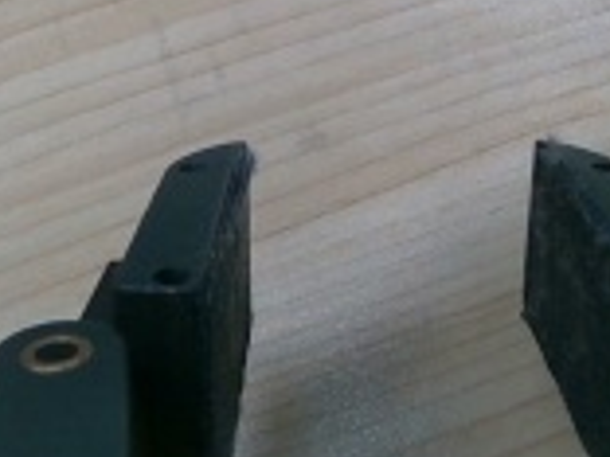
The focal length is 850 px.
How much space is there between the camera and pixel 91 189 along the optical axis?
0.151 meters

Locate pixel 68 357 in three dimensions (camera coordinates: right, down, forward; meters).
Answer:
(-0.020, 0.011, 0.073)

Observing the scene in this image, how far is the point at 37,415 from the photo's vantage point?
0.064 meters

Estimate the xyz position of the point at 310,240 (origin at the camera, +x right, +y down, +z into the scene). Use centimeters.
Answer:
(0.1, 0.2, 14.3)

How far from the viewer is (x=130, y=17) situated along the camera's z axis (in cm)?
17.2

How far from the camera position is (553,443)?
12.4 cm

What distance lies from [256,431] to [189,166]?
4.7 centimetres

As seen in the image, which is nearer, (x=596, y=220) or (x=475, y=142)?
(x=596, y=220)

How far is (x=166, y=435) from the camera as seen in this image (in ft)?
0.259

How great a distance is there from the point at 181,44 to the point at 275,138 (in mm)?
31

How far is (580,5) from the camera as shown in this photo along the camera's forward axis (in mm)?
166

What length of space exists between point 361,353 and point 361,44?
0.063 m

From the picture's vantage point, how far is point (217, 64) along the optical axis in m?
0.164

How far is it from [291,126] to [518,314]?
5.3 cm

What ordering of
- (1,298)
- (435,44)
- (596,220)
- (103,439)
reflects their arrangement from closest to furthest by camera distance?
1. (103,439)
2. (596,220)
3. (1,298)
4. (435,44)

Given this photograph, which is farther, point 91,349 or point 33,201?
point 33,201

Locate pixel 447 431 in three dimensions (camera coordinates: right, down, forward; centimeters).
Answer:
(2.1, 2.9, 12.6)

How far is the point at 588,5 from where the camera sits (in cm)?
16.6

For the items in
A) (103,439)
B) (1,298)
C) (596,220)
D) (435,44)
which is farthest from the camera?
(435,44)

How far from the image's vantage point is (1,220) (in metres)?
0.149

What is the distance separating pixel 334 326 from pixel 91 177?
0.172 ft

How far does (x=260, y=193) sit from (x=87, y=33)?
0.179 feet

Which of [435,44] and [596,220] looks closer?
[596,220]
